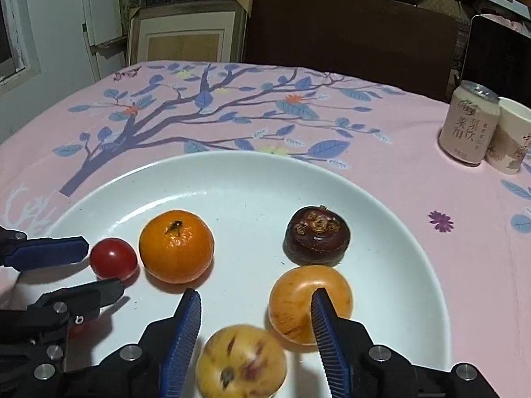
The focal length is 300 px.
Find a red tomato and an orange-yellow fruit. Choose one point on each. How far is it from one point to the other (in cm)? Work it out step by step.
Red tomato: pixel (112, 258), depth ≈ 16.7 cm
Orange-yellow fruit: pixel (177, 242), depth ≈ 16.3 cm
Difference across the image ≈ 4.5 cm
Depth difference = 16.7 - 16.3 = 0.4 cm
Distance = sqrt(difference across the image^2 + depth difference^2) = sqrt(4.5^2 + 0.4^2) = 4.5 cm
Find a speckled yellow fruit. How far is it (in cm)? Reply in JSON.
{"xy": [240, 369], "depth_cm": 11.0}
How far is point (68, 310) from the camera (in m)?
0.12
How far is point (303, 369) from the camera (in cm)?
14.8
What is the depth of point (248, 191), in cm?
23.3
